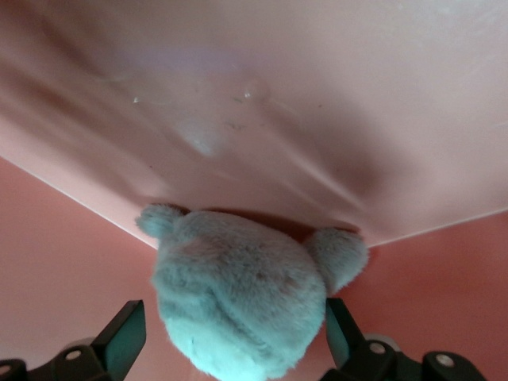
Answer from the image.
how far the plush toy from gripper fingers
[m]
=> 0.054 m
